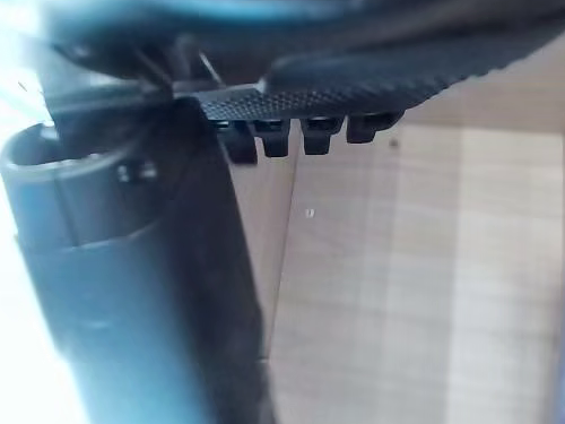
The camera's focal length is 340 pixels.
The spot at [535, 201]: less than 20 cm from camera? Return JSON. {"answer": false}
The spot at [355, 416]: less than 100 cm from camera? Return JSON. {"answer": true}
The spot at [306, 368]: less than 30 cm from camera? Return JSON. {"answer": false}
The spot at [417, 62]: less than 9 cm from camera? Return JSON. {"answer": true}
